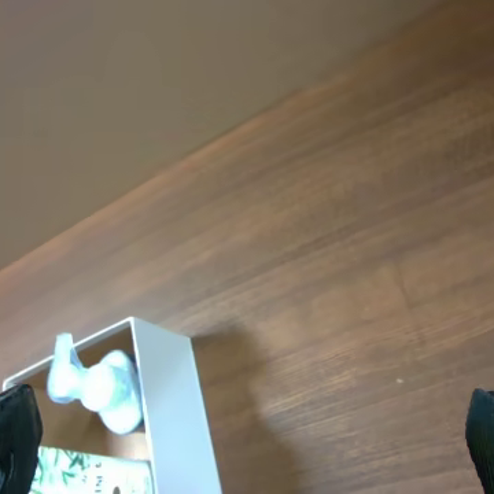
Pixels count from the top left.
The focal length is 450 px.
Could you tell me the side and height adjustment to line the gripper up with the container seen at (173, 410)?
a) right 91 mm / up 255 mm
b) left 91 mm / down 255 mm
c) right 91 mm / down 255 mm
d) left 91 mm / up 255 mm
b) left 91 mm / down 255 mm
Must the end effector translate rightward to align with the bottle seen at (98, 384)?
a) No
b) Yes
a) No
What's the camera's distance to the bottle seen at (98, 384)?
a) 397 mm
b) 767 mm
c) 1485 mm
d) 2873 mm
a) 397 mm
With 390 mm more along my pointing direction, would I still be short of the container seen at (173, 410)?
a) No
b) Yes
a) No
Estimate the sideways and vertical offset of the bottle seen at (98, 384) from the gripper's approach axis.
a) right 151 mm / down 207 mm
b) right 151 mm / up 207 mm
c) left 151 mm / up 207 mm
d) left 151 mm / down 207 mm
d) left 151 mm / down 207 mm
